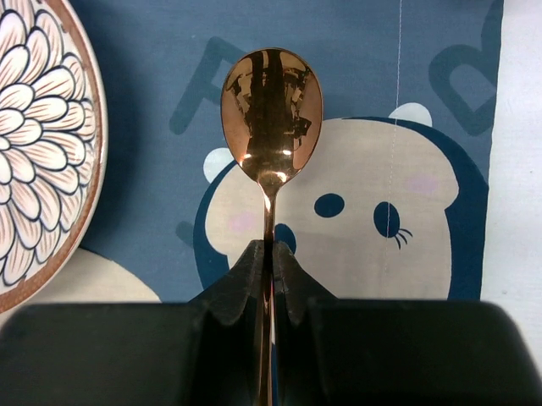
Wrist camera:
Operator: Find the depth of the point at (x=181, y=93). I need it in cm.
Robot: 18.4 cm
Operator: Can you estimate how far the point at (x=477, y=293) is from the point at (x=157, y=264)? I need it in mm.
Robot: 174 mm
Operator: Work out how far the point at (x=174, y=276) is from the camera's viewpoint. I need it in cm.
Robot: 19.0 cm
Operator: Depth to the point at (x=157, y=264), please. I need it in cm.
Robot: 19.1 cm
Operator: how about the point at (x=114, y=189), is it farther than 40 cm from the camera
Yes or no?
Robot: no
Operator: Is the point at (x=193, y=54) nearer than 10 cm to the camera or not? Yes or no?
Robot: no
